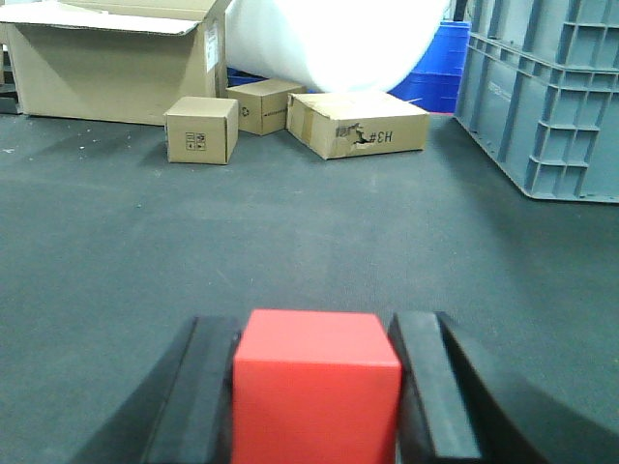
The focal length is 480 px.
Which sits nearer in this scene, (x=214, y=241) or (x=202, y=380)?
(x=202, y=380)

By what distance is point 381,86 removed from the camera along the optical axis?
1286 mm

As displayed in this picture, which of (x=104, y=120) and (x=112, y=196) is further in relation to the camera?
(x=104, y=120)

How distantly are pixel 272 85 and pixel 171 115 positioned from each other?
13.77 inches

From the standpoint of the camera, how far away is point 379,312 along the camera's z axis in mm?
534

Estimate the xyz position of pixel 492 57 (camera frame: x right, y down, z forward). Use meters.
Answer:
(0.388, -0.337, 1.025)

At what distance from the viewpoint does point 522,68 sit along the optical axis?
86.7 cm

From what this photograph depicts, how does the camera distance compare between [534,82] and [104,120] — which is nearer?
[534,82]

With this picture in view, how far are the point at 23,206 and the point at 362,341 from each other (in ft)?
2.541

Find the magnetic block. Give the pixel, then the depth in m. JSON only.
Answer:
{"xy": [316, 386], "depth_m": 0.093}

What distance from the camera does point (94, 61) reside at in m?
1.076

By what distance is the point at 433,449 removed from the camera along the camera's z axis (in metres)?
0.070

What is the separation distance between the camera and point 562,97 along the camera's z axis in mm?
743

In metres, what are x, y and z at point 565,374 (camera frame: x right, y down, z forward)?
(0.240, 0.149, 0.455)

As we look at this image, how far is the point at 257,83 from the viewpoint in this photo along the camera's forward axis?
115.9 centimetres

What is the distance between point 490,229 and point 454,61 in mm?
987

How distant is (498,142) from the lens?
97.4 cm

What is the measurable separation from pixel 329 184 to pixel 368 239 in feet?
0.667
